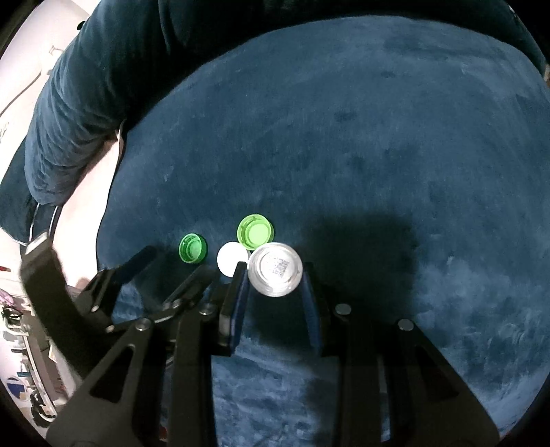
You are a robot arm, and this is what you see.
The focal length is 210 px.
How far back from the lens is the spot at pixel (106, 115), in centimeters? Its depth is about 29.5 centimeters.
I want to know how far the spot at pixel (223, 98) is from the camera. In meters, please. It's roughly 0.261 meters from the lens.
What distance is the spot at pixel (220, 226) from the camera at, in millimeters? Close to 208 millimeters.
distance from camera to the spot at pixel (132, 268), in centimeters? It's roughly 17.6 centimeters from the lens.
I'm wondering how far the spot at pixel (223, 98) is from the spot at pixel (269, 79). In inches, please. 2.8 inches or so.
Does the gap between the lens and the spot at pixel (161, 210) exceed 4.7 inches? Yes
